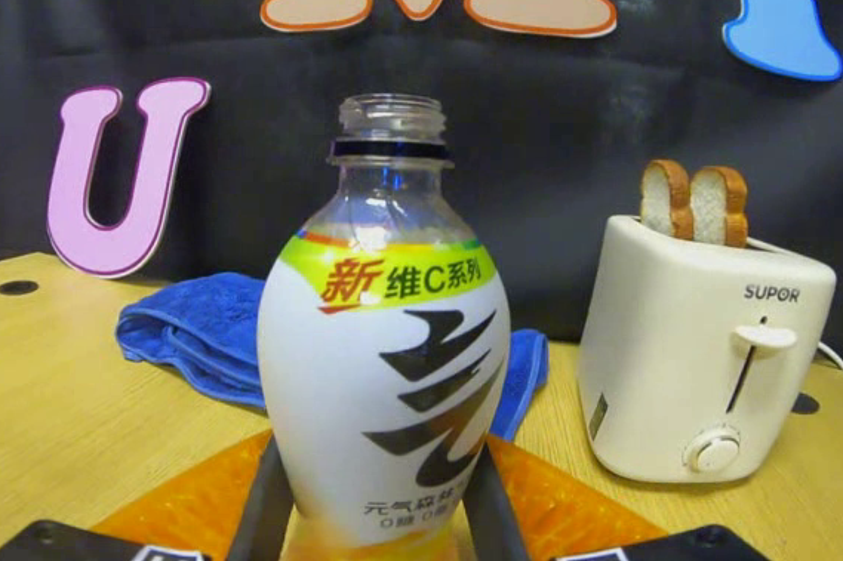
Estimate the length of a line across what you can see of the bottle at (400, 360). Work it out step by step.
Physical size ≈ 5.5 cm
Edge pixels: (261, 376), (507, 348)
Size in pixels = √((507 - 261)² + (376 - 348)²) = 248 px
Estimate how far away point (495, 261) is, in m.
0.480
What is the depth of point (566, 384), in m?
0.388
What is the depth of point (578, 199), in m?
0.440
